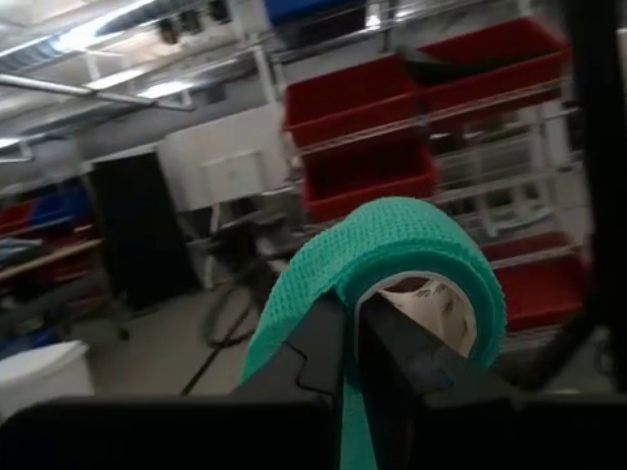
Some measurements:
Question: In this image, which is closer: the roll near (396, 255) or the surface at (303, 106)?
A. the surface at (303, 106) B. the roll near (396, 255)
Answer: B.

